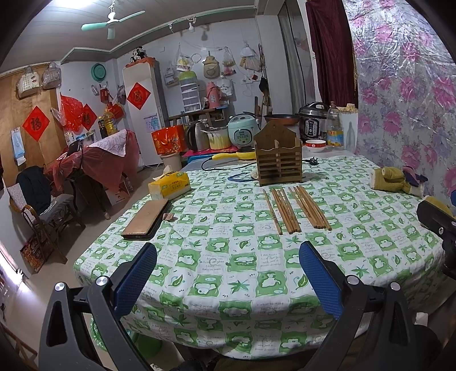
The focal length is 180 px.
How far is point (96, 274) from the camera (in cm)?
24.7
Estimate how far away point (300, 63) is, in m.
1.866
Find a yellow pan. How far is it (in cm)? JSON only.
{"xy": [246, 156], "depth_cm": 89.1}
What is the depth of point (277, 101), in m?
2.192
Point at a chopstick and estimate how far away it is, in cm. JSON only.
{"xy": [271, 210], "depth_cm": 40.3}
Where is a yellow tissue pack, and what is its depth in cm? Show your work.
Location: (173, 184)
Edge pixels: (164, 173), (173, 198)
Span in pixels = sqrt((173 - 164)^2 + (198 - 173)^2) = 27 px
True span ≈ 8.5 cm
Depth = focal length * true span / span in pixels = 180 * 8.5 / 27 = 56.7 cm
